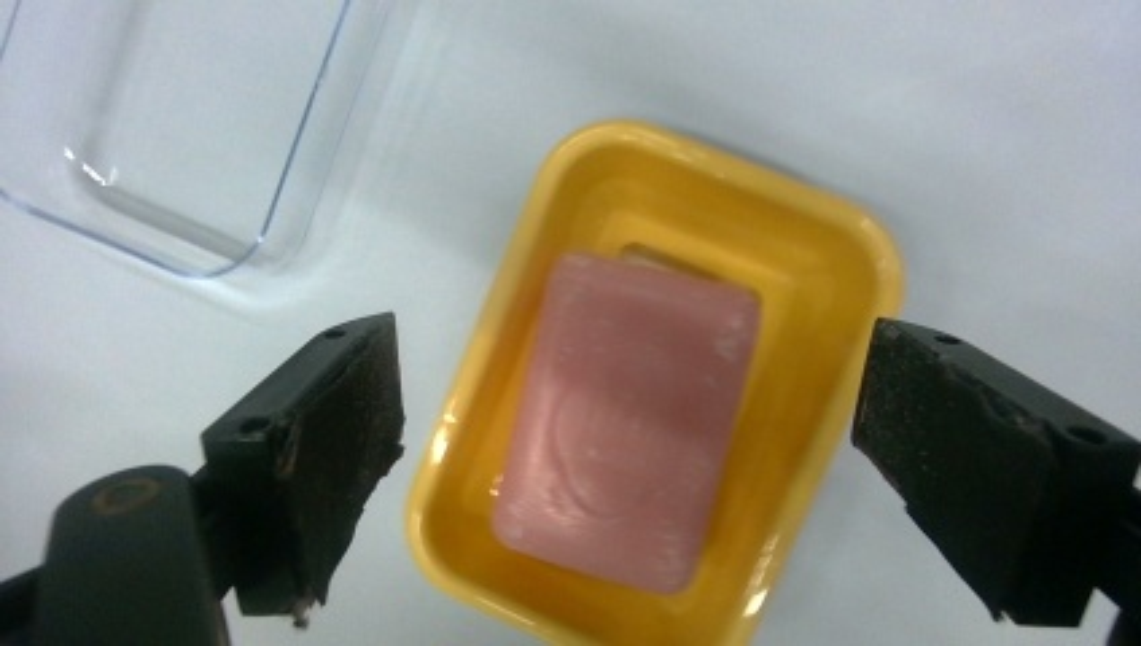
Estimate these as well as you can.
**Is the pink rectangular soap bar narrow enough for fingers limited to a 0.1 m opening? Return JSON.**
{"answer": true}

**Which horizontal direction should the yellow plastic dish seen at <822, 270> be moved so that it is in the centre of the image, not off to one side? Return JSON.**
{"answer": "left"}

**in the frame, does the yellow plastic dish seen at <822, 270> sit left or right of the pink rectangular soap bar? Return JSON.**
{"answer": "right"}

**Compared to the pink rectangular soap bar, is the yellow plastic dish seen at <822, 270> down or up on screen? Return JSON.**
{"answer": "up"}

